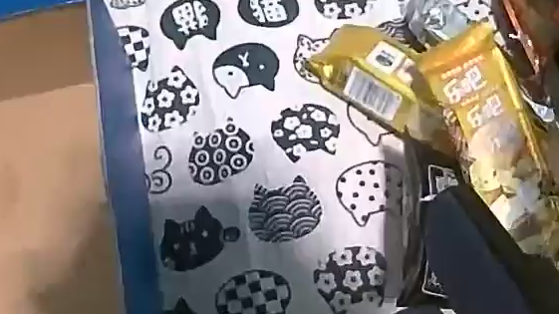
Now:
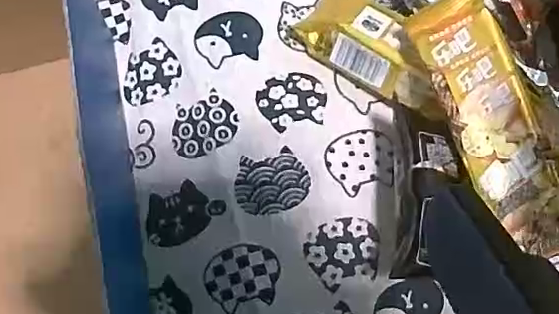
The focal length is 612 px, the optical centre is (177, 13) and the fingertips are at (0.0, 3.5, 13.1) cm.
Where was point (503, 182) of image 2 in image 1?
[508, 216]
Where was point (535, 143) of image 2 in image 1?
[540, 178]
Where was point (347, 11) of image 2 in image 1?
[361, 45]
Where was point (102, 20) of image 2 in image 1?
[121, 47]
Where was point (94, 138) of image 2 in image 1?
[116, 165]
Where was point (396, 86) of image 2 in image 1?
[407, 120]
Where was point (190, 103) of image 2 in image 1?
[207, 131]
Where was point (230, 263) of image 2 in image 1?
[242, 288]
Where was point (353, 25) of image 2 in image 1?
[367, 59]
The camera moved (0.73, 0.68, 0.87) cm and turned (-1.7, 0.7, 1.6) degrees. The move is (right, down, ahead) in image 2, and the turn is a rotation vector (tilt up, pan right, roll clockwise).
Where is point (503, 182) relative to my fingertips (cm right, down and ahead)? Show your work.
Same point in image 1: (508, 216)
Lens distortion: too large to triangulate
Depth by eye ≈ 24.1 cm
Right of the camera ≈ 14.7 cm
Down from the camera ≈ 7.7 cm
From the fingertips = (right, down, depth) − fingertips = (14.7, 7.7, 24.1) − (0.0, 3.5, 13.1) = (14.7, 4.2, 11.0) cm
Would closing now pinch that exact spot? no
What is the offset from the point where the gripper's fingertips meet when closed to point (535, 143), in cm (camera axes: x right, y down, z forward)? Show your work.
Same point in image 1: (540, 178)
Lens distortion: too large to triangulate
Depth by eye ≈ 23.7 cm
Right of the camera ≈ 16.1 cm
Down from the camera ≈ 5.8 cm
From the fingertips = (right, down, depth) − fingertips = (16.1, 5.8, 23.7) − (0.0, 3.5, 13.1) = (16.1, 2.3, 10.6) cm
Would closing now pinch that exact spot? no
